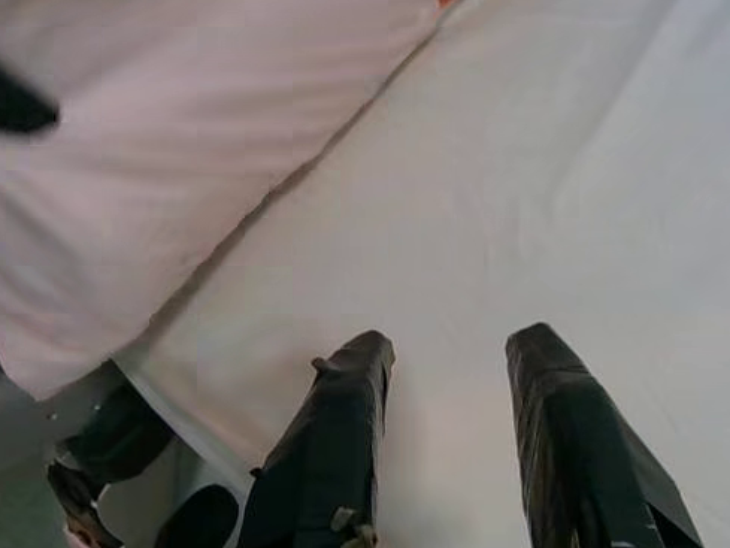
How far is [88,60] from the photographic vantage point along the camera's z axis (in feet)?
0.748

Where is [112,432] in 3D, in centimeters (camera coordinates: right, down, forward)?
(-16.1, 10.2, 39.1)

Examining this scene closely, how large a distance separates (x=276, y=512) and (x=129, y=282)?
0.707 ft

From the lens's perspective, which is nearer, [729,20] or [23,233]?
[23,233]

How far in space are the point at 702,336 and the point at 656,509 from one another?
0.233 metres

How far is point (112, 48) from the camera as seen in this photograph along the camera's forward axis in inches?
9.06

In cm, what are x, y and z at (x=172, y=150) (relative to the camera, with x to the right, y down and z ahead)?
(-8.0, -5.1, 25.5)

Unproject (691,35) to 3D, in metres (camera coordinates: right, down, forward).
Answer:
(0.198, -0.144, 0.359)

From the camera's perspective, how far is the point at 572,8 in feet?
1.262

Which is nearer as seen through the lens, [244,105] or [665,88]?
[244,105]

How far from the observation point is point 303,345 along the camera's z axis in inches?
12.37

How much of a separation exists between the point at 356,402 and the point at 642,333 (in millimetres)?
232

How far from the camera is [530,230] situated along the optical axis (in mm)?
317

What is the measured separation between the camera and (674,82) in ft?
1.135

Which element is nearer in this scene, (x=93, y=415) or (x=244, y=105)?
(x=244, y=105)

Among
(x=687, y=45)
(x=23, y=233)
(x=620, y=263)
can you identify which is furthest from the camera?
(x=687, y=45)

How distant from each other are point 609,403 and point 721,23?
377 mm

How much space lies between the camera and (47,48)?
0.718ft

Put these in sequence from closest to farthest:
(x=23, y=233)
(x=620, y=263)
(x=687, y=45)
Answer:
1. (x=23, y=233)
2. (x=620, y=263)
3. (x=687, y=45)

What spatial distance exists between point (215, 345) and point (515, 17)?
0.909 feet

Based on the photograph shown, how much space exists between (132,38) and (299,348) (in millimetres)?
161

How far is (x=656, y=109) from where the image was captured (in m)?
0.339

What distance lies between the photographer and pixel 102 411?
38.4cm
